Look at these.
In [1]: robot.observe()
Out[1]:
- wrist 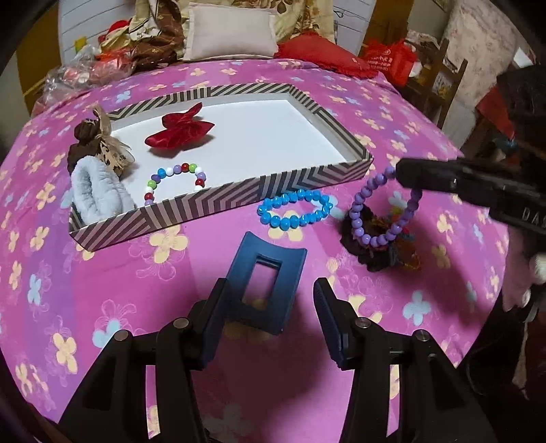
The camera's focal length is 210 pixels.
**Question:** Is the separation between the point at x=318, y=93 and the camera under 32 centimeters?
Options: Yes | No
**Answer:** No

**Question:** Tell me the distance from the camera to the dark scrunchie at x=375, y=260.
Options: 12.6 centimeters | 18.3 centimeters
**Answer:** 18.3 centimeters

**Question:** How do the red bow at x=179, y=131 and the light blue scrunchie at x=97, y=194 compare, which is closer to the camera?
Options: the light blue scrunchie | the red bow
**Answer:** the light blue scrunchie

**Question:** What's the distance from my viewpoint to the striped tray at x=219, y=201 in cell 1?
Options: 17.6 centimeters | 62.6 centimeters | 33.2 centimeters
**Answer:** 17.6 centimeters

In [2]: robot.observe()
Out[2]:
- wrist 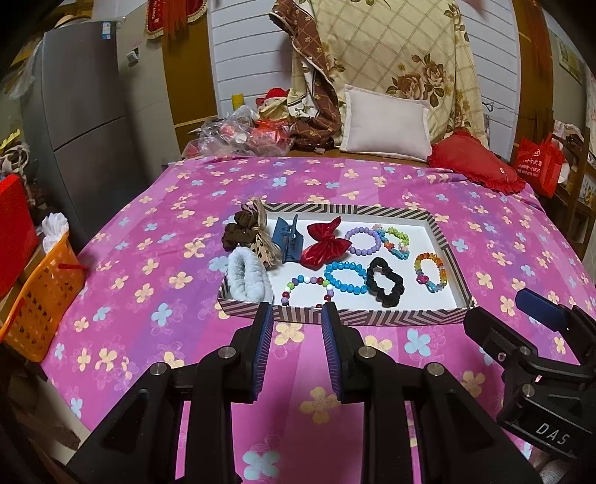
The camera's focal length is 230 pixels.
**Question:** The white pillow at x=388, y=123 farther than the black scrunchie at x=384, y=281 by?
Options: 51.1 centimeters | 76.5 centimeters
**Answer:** 51.1 centimeters

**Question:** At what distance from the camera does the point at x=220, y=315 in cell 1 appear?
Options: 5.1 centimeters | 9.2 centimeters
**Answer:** 9.2 centimeters

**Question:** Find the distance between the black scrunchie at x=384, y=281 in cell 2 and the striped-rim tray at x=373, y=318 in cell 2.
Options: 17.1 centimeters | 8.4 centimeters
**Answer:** 8.4 centimeters

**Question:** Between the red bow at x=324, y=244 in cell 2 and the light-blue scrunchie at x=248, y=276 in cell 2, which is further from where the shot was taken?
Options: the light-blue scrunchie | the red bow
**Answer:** the red bow

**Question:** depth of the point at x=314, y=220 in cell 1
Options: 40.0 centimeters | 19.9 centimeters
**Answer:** 19.9 centimeters

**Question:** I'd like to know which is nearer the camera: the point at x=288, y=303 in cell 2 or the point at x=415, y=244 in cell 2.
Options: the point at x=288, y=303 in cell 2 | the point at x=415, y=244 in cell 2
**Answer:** the point at x=288, y=303 in cell 2

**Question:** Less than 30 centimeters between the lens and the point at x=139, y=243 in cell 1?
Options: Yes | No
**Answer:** Yes

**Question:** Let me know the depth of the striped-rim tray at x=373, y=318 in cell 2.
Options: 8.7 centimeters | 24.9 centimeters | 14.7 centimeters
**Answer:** 24.9 centimeters

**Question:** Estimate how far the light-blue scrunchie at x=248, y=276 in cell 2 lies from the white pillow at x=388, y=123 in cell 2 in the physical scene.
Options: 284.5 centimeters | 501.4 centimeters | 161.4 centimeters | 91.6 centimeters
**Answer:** 91.6 centimeters

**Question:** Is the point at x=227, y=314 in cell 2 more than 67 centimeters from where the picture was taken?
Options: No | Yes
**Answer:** No

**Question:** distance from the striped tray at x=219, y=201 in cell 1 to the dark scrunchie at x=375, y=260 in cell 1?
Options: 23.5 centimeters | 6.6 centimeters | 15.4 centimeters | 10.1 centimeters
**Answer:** 15.4 centimeters

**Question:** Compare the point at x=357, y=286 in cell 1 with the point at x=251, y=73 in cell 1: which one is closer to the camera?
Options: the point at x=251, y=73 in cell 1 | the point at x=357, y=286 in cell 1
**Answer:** the point at x=357, y=286 in cell 1

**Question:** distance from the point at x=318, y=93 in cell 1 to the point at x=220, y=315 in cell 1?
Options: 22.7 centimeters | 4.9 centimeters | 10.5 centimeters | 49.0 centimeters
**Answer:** 49.0 centimeters

